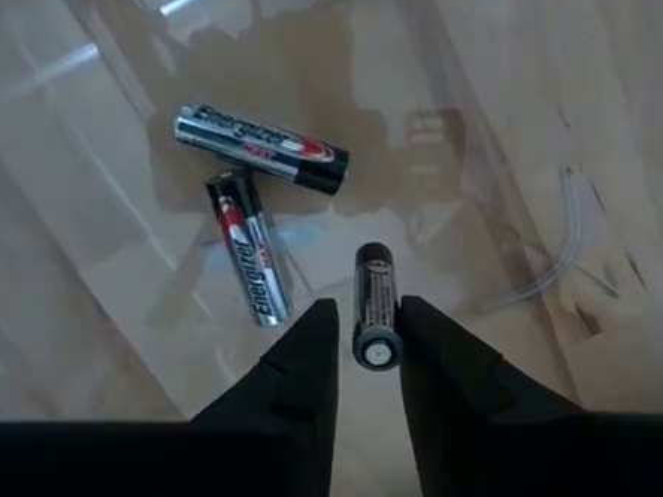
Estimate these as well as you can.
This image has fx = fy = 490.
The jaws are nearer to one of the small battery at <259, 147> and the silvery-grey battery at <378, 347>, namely the silvery-grey battery.
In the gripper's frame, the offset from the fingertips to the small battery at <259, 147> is 25 mm left, 30 mm up and 38 mm forward.
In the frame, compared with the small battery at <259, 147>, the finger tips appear lower.
